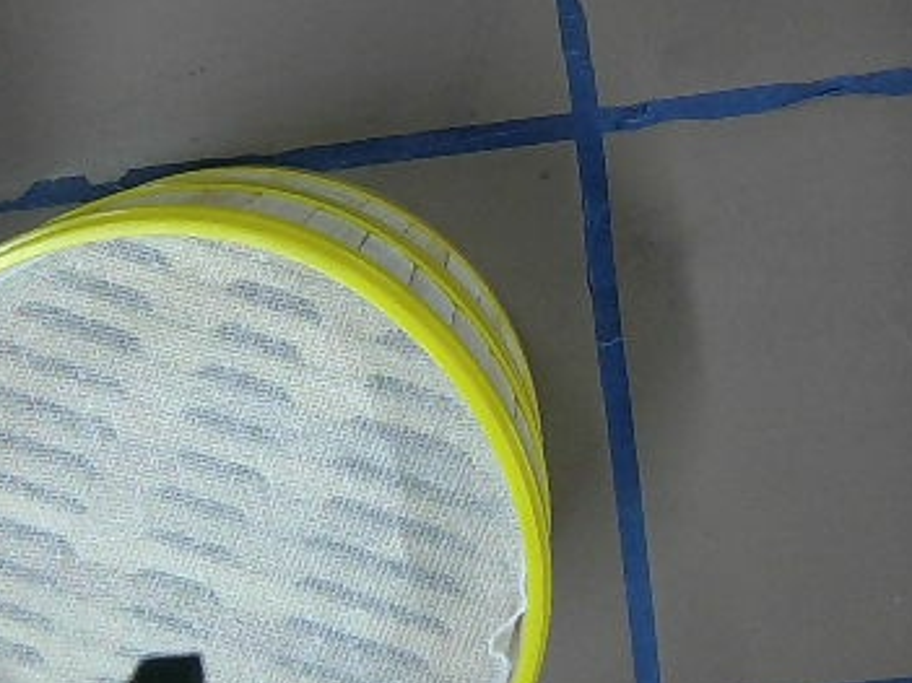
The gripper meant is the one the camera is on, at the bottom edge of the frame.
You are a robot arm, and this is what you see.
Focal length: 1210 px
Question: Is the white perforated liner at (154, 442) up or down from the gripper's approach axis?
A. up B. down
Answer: B

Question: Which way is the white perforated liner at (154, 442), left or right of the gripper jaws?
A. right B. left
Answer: B

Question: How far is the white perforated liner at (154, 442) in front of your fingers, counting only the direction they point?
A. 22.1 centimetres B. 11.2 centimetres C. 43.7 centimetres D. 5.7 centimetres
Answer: A

